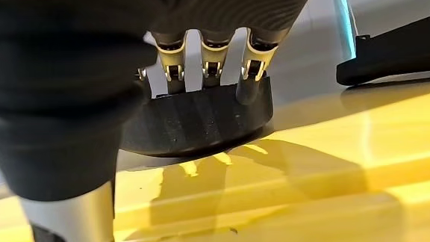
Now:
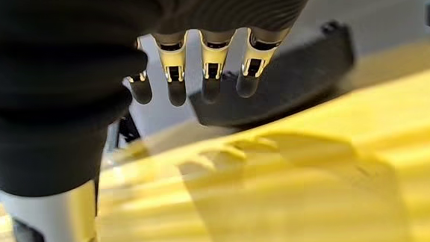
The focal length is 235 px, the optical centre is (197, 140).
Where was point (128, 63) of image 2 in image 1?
on the gripper
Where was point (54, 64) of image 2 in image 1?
on the gripper
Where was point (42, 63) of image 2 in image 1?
on the gripper
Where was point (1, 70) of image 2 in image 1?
on the gripper
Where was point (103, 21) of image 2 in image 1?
on the gripper
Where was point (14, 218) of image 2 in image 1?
on the gripper
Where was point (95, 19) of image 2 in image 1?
on the gripper
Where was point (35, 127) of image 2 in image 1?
on the gripper
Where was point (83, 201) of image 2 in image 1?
on the gripper
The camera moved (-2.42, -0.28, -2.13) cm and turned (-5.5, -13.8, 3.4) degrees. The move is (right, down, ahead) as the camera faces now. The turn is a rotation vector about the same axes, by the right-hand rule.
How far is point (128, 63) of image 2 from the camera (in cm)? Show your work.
Same point in image 1: it moves with the camera, so can't triangulate
Estimated depth ≈ 5.6 cm
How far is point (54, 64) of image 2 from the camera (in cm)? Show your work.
Same point in image 1: it moves with the camera, so can't triangulate
Estimated depth ≈ 4.4 cm
